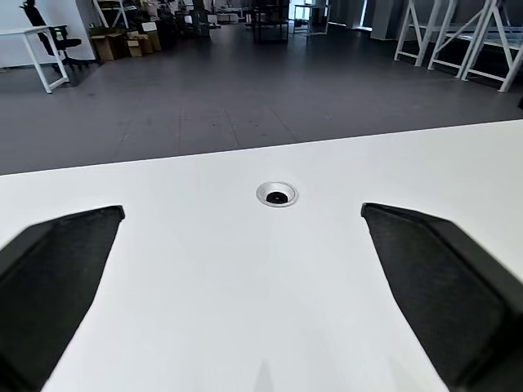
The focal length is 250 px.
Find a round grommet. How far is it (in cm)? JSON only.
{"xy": [273, 193], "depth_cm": 37.2}
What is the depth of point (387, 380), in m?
0.184
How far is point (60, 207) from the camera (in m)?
0.353
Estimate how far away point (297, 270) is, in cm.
26.2
